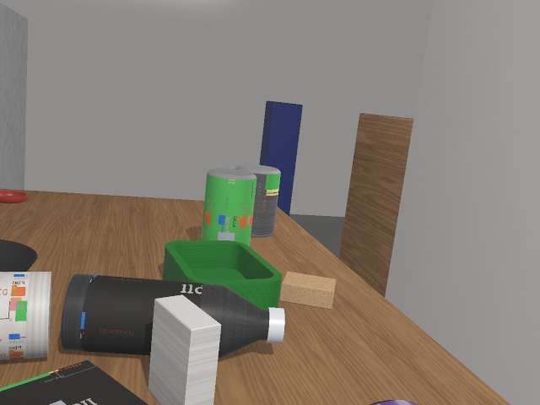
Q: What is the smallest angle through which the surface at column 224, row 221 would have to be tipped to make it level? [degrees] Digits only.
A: 90
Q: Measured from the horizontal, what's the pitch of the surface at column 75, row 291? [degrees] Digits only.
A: 36
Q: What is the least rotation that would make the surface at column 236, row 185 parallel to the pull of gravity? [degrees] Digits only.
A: 0
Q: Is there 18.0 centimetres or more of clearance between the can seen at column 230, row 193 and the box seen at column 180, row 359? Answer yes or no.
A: yes
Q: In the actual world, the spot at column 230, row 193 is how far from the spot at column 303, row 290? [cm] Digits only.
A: 16.2
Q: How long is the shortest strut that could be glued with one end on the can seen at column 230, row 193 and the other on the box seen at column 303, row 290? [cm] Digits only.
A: 8.5
